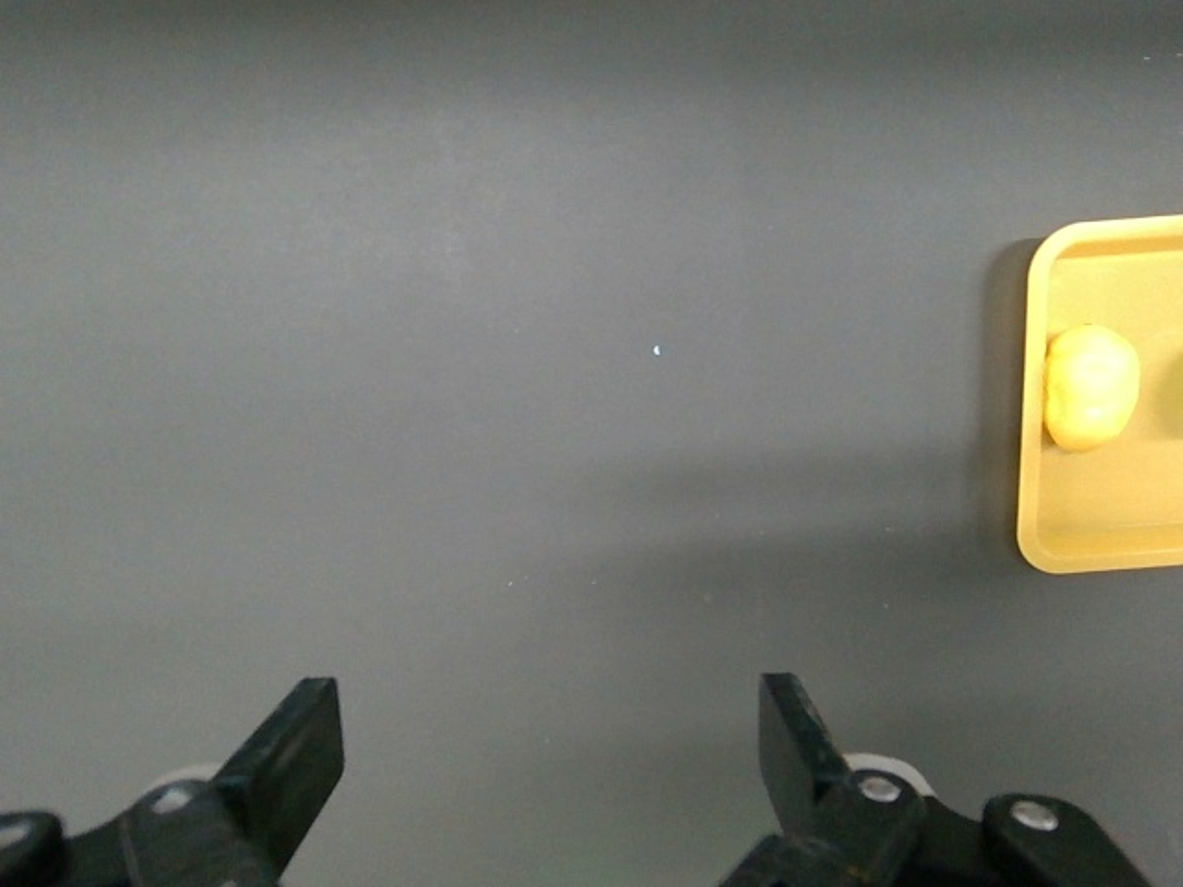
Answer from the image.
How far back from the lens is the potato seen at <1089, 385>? approximately 505 mm
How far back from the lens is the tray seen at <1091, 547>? approximately 569 mm
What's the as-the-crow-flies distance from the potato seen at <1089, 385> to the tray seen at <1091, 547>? approximately 147 mm
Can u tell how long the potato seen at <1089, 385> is approximately 90 mm
